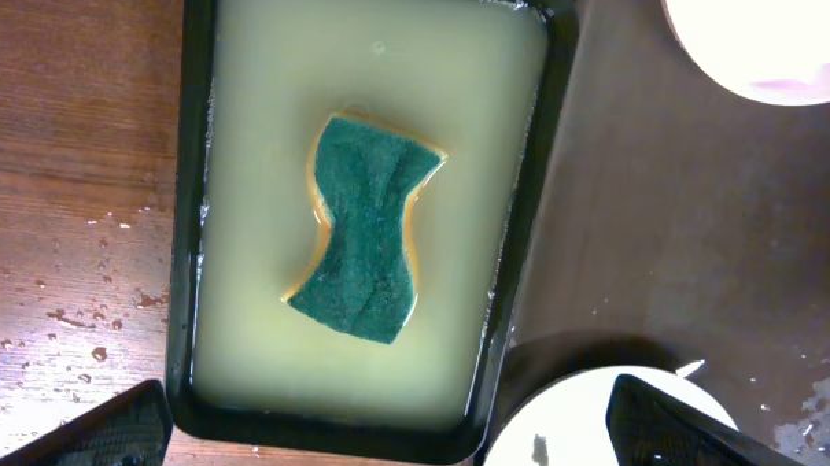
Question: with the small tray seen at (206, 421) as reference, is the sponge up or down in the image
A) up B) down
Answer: A)

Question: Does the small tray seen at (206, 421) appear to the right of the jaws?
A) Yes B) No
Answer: B)

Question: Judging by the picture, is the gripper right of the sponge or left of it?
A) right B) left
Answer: A)

